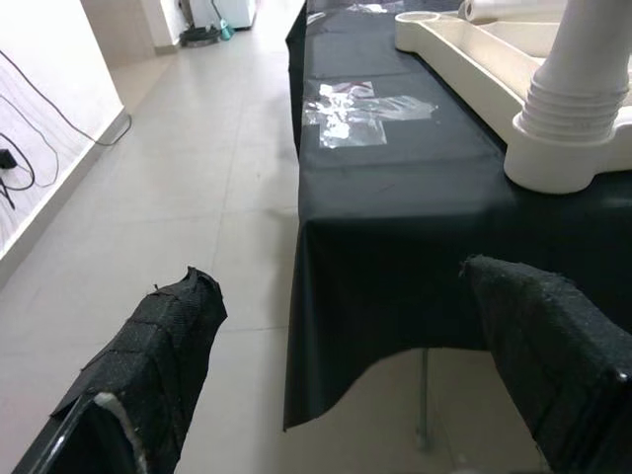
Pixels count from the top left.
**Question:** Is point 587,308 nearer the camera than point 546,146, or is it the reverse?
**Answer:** Point 587,308

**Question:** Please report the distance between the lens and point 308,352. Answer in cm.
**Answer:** Around 24.8 centimetres

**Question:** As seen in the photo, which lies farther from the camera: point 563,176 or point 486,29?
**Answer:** Point 486,29

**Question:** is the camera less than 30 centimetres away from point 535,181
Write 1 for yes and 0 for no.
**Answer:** 1

